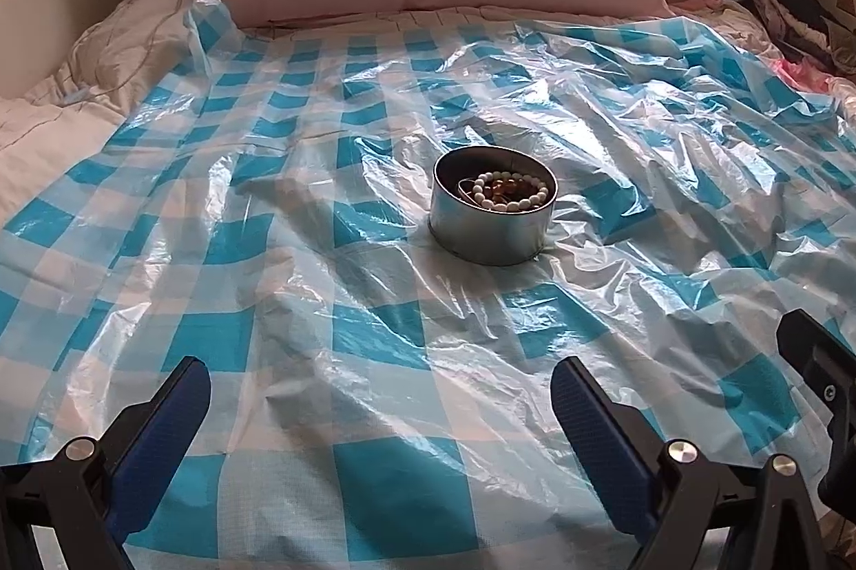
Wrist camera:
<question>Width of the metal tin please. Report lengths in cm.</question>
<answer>About 9.0 cm.</answer>
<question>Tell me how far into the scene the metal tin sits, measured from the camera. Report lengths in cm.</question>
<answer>About 29.7 cm.</answer>
